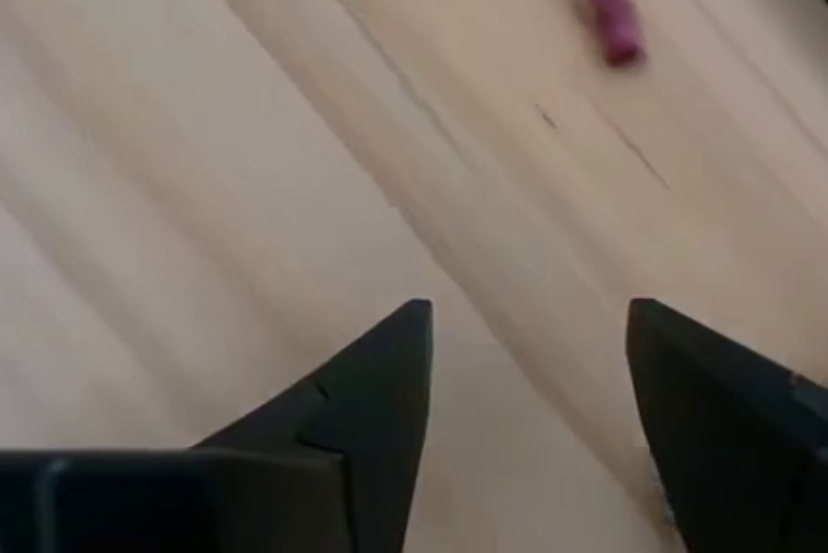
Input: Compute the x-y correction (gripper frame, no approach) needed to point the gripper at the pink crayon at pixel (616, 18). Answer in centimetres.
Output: Right 2.1 cm, up 4.8 cm
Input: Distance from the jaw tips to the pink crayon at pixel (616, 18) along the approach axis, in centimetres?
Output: 5.6 cm
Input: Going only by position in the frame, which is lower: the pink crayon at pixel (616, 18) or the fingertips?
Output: The fingertips
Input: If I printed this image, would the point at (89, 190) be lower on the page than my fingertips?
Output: No
